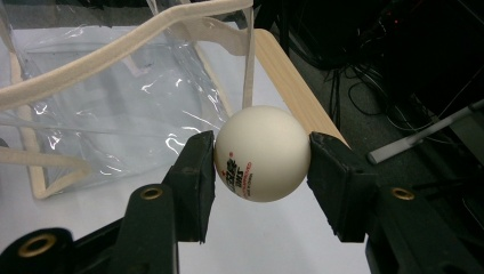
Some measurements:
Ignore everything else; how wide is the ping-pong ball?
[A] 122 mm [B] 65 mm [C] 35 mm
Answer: [C] 35 mm
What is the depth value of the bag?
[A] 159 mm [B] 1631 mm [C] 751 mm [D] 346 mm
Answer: [D] 346 mm
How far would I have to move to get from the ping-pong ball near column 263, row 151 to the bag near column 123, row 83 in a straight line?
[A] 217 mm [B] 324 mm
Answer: [B] 324 mm
